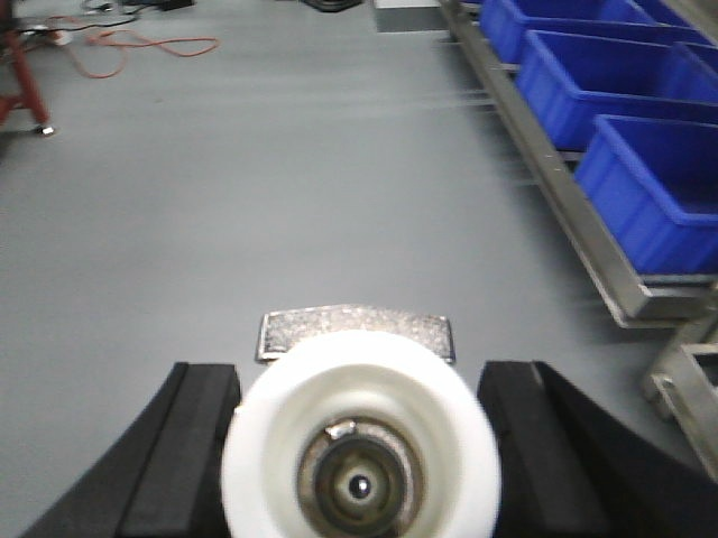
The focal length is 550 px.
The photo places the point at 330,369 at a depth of 0.1 metres.
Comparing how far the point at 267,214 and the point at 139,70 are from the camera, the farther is the point at 139,70.
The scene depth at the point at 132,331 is 1.4 metres.
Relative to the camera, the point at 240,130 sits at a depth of 2.0 metres.
